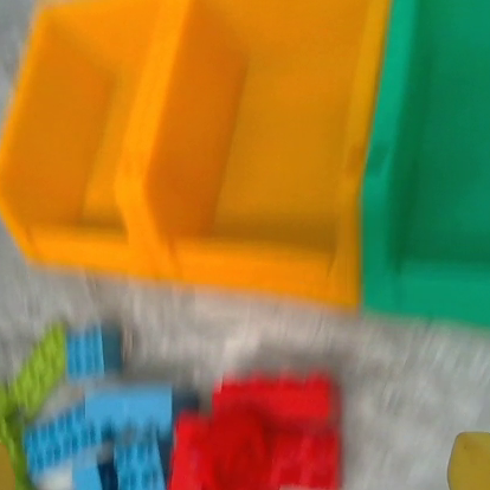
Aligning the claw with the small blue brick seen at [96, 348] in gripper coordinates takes 8.6 cm left and 9.8 cm down.
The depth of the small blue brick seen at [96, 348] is 30.9 cm.
